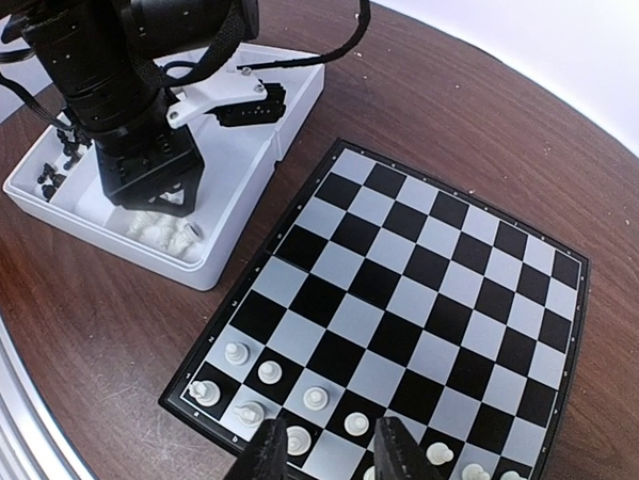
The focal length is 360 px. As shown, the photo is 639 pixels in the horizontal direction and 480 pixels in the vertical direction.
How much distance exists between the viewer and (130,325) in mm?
261

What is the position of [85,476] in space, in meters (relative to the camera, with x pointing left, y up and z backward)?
(0.181, -0.182, -0.197)

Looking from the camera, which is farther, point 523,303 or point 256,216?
point 256,216

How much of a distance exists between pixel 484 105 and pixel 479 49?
156mm

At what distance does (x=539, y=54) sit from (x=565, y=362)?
453 mm

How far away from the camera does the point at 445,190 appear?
315 millimetres

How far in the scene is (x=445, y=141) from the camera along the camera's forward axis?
0.37 m

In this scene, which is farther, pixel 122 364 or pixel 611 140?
pixel 611 140

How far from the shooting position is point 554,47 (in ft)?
1.34

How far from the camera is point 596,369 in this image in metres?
0.25

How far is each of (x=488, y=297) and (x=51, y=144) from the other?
0.47 m

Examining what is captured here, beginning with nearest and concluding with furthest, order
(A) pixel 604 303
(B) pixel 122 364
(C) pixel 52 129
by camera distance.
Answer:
(B) pixel 122 364, (A) pixel 604 303, (C) pixel 52 129

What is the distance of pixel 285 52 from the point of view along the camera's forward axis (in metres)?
0.37

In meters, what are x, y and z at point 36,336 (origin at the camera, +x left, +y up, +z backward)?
(0.255, -0.086, -0.249)

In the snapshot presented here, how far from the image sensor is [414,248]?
11.22 inches

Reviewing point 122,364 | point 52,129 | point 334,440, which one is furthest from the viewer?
point 52,129

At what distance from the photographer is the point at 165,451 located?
21.6 centimetres

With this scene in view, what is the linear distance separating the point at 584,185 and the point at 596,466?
0.31 metres

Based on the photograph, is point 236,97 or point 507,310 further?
point 507,310

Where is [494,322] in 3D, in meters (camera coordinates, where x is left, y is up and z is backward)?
(-0.136, -0.064, -0.254)

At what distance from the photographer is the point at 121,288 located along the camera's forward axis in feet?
0.91

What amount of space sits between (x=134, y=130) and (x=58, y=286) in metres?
0.19

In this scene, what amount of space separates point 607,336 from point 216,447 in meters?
0.36
